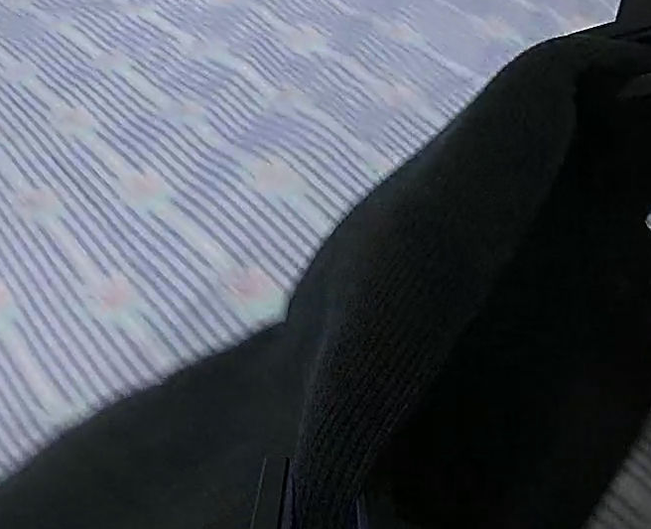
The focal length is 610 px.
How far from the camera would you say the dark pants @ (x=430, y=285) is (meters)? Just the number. 0.12
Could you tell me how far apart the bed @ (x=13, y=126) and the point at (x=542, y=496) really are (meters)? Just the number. 0.36
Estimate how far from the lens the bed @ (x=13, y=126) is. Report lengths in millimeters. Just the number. 345
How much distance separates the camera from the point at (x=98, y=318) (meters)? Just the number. 0.26
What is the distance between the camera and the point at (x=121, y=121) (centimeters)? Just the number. 34
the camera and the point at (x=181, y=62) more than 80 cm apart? no
